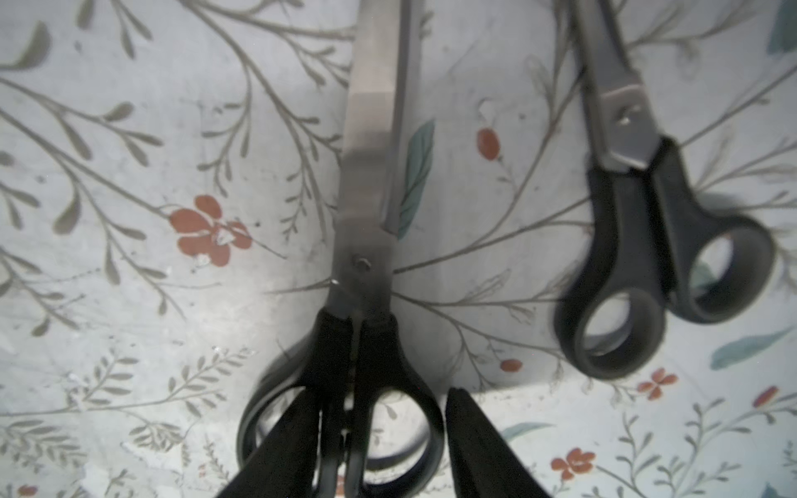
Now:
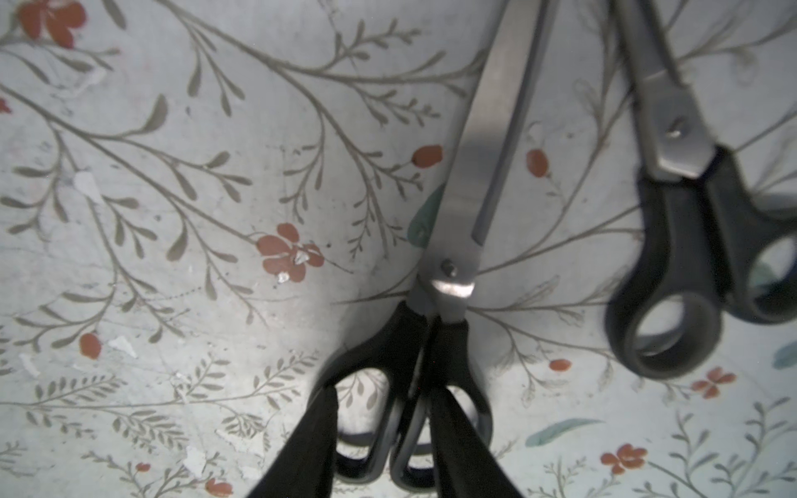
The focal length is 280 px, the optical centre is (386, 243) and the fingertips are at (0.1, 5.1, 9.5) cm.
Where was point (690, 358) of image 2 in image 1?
[636, 358]
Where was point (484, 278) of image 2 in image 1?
[432, 269]
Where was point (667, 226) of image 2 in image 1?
[615, 220]
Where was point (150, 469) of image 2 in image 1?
[36, 492]
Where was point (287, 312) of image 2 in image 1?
[208, 302]
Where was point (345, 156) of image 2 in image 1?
[276, 119]
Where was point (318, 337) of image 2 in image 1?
[246, 332]
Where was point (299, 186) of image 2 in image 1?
[221, 152]
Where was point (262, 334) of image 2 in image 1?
[178, 327]
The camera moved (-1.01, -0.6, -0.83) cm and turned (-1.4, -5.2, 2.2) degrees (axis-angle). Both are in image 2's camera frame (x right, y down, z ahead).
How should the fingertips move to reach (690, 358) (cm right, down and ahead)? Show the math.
In image 1: (636, 358)
Lens distortion: small
Without the rotation = (636, 358) rotated by (1.4, 5.2, -2.2) degrees = (688, 349)
Disparity in y = 349 - 358 = -9 px, too small to triangulate
Depth ≈ 9.4 cm
Right of the camera ≈ 10.3 cm
Down from the camera ≈ 3.6 cm
From the fingertips = (right, down, depth) - fingertips = (10.3, 3.6, 9.4) - (0.1, 5.1, 9.5) = (10.2, -1.5, -0.1) cm
Between the fingers? no
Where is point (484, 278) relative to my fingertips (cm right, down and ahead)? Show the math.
In image 1: (432, 269)
Lens distortion: small
Without the rotation = (432, 269) rotated by (1.4, 5.2, -2.2) degrees = (459, 260)
Disparity in x = 459 - 484 = -25 px
Pixels from centre = 459 - 386 = 73 px
Depth = (focal length * move right - pixels from centre * move ahead) / disparity = (280 * (-1.01) - 73 * (-0.83)) / (-25) = (-282.8 - (-60.59)) / (-25) = -222.21 / (-25) = 8.9 cm
Right of the camera = (x - centre x) * depth / focal length = (484 - 386) * 8.9 / 280 = 3.1 cm
Down from the camera = (y - centre y) * depth / focal length = (278 - 243) * 8.9 / 280 = 1.1 cm
From the fingertips = (right, down, depth) - fingertips = (3.1, 1.1, 8.9) - (0.1, 5.1, 9.5) = (3.0, -4.0, -0.6) cm
Between the fingers? no
